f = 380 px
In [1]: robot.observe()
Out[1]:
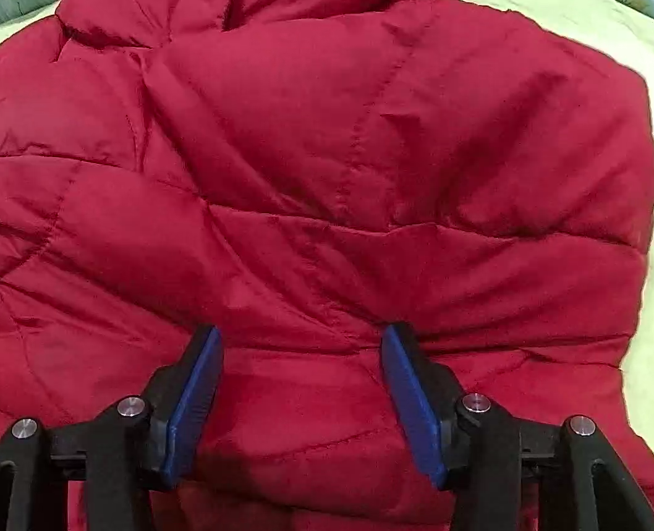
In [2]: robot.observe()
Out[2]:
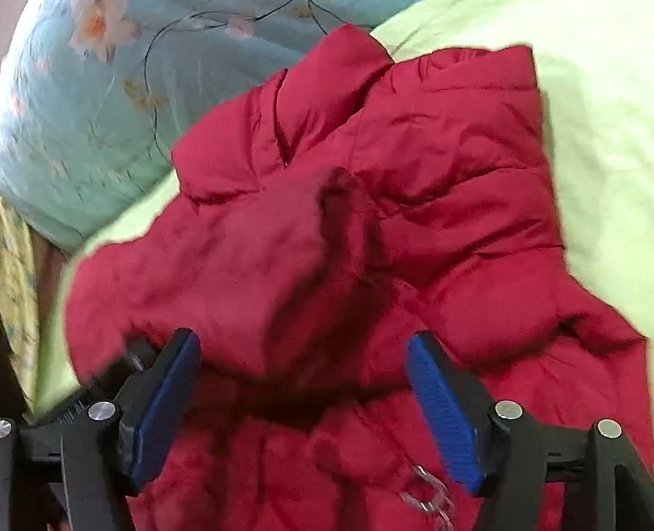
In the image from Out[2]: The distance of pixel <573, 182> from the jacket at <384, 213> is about 0.12 m.
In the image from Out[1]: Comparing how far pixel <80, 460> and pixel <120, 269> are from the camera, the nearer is pixel <80, 460>.
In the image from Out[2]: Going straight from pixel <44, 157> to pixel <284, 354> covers 0.61 m.
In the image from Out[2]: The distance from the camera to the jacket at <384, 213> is 0.21 m.
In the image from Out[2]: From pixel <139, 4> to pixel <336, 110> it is 0.27 m.
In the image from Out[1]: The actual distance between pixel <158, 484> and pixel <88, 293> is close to 0.08 m.
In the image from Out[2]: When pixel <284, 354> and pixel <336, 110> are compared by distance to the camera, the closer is pixel <284, 354>.
